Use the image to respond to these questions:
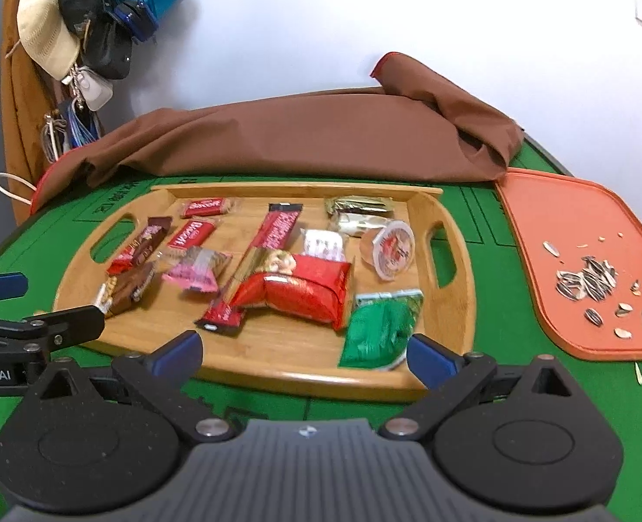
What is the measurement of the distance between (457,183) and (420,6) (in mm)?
623

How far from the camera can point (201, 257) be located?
254mm

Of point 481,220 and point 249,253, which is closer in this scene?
point 249,253

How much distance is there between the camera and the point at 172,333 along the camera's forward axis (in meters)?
0.227

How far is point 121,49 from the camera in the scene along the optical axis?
0.604m

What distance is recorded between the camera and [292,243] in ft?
1.020

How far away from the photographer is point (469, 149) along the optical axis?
45.2cm

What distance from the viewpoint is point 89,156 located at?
428mm

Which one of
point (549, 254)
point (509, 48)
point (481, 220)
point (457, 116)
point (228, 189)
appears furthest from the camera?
point (509, 48)

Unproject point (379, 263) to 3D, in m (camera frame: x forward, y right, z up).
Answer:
(0.247, 0.045, -0.002)

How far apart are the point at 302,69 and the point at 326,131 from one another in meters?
0.524

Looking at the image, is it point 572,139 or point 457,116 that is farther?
point 572,139

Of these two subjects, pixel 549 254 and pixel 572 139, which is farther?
pixel 572 139

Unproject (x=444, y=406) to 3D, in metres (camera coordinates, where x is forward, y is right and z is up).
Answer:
(0.064, 0.028, -0.033)

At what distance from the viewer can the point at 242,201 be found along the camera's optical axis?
1.245ft

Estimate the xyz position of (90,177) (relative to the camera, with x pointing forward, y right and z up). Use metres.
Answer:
(0.468, -0.418, 0.151)

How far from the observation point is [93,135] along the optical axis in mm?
723

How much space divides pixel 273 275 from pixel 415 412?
0.550ft

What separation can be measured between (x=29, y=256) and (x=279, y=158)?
41.0 centimetres

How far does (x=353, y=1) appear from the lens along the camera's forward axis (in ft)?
2.219

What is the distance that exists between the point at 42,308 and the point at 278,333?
0.906 ft

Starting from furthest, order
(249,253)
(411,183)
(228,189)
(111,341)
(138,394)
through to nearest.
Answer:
(411,183)
(228,189)
(249,253)
(111,341)
(138,394)

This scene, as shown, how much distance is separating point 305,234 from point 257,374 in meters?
0.144
